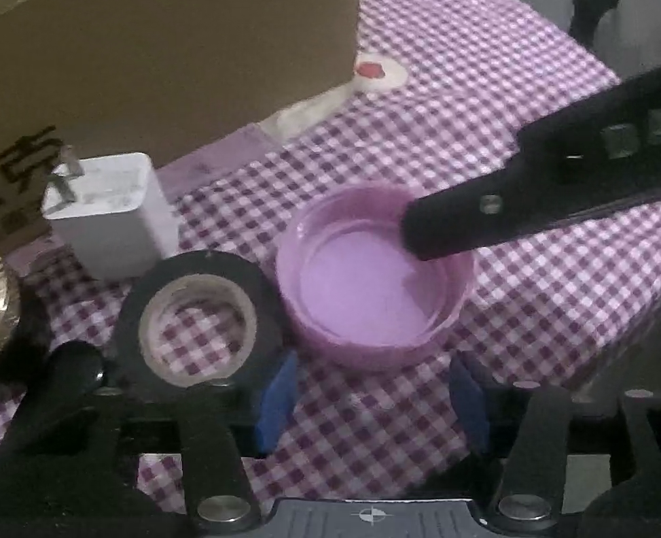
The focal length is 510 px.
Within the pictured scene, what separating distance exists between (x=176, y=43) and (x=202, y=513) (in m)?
0.18

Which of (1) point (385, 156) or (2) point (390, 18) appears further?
(2) point (390, 18)

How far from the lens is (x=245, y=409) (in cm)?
10.4

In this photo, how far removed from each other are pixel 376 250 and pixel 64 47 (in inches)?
5.62

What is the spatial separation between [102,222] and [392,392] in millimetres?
121

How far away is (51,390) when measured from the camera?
0.17m

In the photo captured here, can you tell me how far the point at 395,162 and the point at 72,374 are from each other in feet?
0.55

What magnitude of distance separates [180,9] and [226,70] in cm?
4.2

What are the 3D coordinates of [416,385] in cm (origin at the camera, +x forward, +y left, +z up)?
(18.0, -3.1, -4.3)

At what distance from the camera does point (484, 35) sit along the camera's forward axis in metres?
0.29

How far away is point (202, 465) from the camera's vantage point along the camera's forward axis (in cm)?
7.3

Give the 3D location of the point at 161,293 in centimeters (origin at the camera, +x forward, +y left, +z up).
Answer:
(18.8, 6.5, -1.0)

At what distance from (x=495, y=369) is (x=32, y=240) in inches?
8.36

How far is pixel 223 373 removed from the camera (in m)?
0.18

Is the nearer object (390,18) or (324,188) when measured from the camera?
(324,188)

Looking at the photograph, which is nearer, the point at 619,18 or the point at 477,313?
the point at 477,313

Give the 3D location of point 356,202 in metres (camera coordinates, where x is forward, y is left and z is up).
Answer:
(0.199, -0.010, 0.026)

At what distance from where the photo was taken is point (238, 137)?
0.24 meters

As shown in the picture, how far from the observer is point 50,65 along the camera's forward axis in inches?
6.24

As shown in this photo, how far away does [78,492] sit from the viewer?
0.06 metres

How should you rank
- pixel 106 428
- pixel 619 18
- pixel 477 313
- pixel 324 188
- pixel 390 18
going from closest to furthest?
1. pixel 106 428
2. pixel 477 313
3. pixel 324 188
4. pixel 390 18
5. pixel 619 18

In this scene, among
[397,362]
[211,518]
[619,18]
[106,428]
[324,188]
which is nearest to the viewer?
[211,518]

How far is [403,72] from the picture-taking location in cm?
26.9
